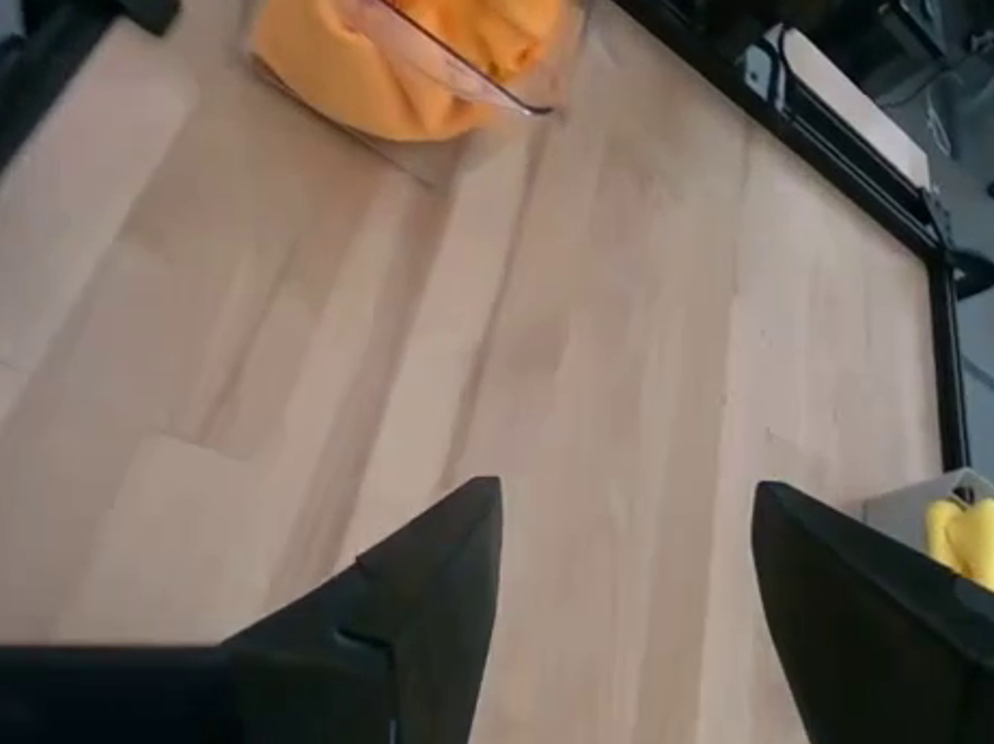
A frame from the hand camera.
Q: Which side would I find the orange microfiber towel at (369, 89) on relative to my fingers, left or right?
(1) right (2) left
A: (2) left
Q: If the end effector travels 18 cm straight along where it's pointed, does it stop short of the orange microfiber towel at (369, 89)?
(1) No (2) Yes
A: (2) Yes
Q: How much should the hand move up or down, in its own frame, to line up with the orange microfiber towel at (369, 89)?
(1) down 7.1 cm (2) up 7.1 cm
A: (2) up 7.1 cm
